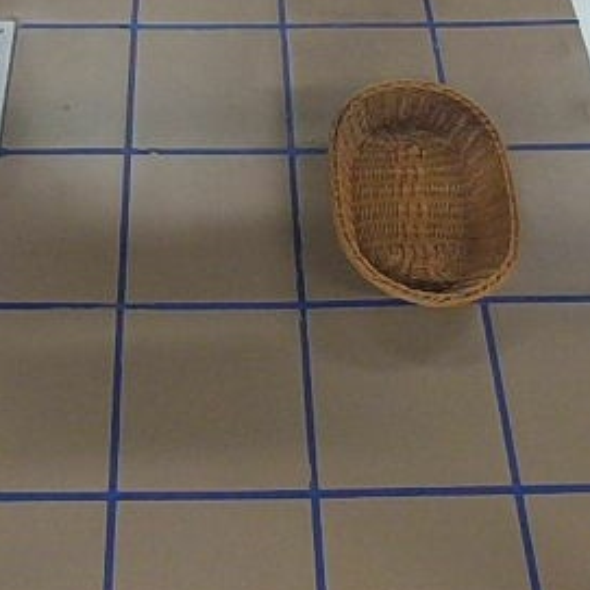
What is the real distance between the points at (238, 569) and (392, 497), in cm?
19.8
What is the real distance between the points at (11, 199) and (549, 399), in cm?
76.2
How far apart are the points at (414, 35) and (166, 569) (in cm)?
86.5
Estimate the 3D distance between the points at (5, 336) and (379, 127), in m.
0.605
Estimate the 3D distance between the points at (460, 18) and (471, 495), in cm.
73.9
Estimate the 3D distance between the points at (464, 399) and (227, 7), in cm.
70.6
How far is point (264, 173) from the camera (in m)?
1.162
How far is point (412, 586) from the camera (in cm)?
89.7
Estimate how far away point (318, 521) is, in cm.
93.1
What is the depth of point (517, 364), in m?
1.022
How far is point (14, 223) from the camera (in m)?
1.128
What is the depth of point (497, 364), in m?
1.020
